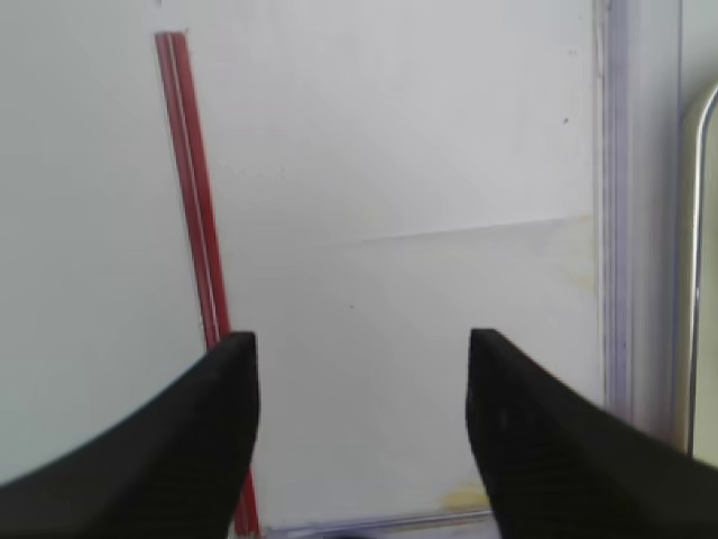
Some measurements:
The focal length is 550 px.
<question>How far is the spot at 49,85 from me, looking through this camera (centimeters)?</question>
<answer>20.4 cm</answer>
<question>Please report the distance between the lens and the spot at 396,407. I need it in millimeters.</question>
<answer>237 mm</answer>
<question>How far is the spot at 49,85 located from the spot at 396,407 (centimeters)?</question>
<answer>18.6 cm</answer>
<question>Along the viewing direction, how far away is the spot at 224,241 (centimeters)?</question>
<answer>21.9 cm</answer>
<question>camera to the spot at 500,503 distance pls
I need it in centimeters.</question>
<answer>9.9 cm</answer>
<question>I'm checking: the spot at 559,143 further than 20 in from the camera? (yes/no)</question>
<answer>no</answer>
